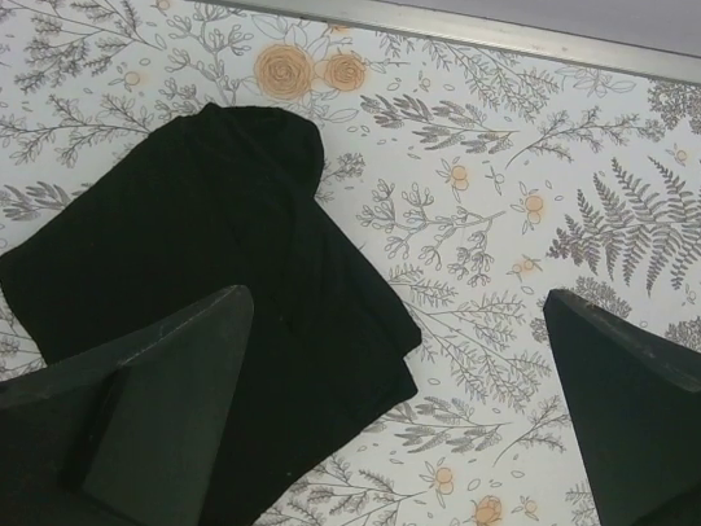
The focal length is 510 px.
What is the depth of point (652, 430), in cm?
8.8
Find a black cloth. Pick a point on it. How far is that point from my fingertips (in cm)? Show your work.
Where the fingertips would meet: at (397, 299), depth ~ 14.9 cm
Black cloth: at (209, 207), depth ~ 30.3 cm
Forward = object depth - fingertip depth = 30.3 - 14.9 = 15.4 cm
Right of the fingertips ~ -11.4 cm
Down from the fingertips ~ -3.6 cm
Straight-line distance = sqrt(forward**2 + right**2 + down**2) = sqrt(15.4**2 + (-11.4)**2 + (-3.6)**2) = 19.5 cm
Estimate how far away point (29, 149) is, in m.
0.314
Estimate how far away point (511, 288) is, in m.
0.351
